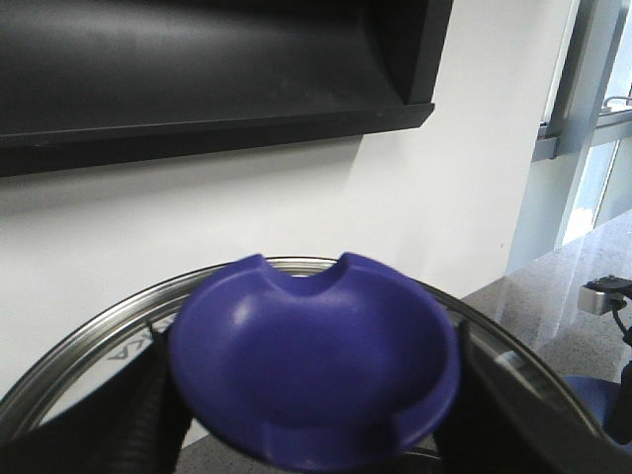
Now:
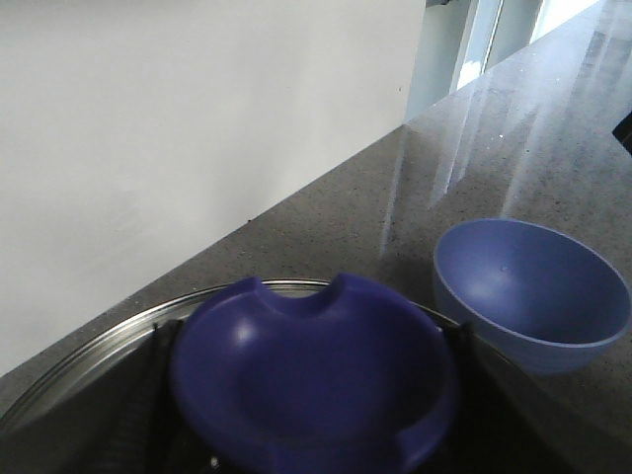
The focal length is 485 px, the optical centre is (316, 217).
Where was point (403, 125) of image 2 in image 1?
[504, 278]
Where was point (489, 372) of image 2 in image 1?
on the gripper
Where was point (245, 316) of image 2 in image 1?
moved
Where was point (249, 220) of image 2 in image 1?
hidden
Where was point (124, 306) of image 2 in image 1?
hidden
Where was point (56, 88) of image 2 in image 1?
[246, 251]
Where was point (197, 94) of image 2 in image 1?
[332, 253]
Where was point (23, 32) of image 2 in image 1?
[234, 218]
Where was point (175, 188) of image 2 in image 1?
hidden
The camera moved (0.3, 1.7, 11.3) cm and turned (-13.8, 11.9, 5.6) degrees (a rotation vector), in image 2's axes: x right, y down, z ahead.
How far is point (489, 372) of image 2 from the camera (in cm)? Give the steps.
In image 1: it moves with the camera, so can't triangulate
Depth ≈ 8.9 cm
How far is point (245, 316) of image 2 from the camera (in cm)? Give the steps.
In image 1: it moved, so can't triangulate
Depth ≈ 10.4 cm
